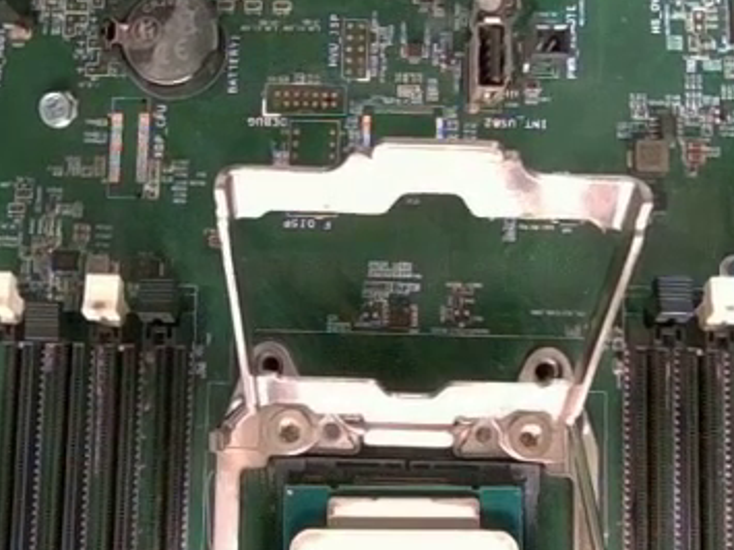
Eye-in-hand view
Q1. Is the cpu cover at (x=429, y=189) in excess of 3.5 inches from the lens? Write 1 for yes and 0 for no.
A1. 1

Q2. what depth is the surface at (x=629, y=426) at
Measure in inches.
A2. 6.4 inches

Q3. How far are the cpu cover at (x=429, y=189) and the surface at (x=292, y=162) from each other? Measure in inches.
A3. 1.1 inches

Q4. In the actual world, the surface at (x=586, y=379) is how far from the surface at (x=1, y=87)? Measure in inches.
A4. 5.3 inches

